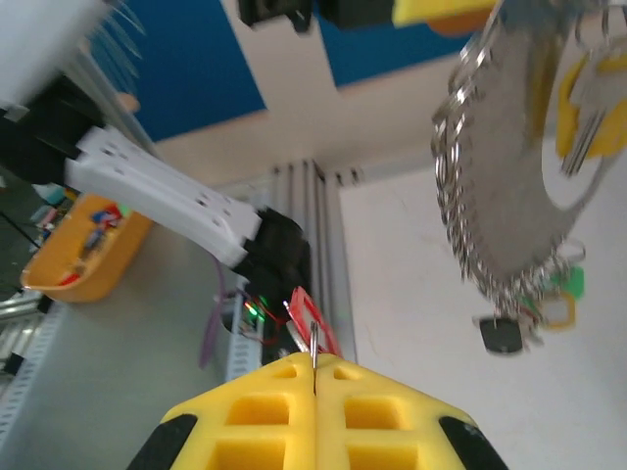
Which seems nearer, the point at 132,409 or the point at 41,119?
the point at 41,119

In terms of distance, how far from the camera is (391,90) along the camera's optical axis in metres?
0.65

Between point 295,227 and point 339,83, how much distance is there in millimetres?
302

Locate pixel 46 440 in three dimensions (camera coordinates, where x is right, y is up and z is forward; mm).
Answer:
(-359, -278, 517)

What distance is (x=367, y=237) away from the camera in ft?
1.92

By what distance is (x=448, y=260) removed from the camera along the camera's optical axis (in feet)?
1.70

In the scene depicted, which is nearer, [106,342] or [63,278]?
[106,342]

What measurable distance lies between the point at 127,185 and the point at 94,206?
19.77 inches

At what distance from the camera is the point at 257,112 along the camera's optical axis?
0.68 metres

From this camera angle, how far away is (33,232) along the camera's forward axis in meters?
2.48

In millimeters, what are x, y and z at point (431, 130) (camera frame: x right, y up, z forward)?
(224, 195, 716)

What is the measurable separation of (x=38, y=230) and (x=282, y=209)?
2488 mm

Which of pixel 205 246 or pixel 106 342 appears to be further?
pixel 106 342

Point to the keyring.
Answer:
[502,335]

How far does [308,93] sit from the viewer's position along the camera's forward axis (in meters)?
0.65

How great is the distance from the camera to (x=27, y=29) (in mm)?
266

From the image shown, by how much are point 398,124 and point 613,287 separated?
419mm

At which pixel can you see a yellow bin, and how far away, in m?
[84,246], 0.760 m

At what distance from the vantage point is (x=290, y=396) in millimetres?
71
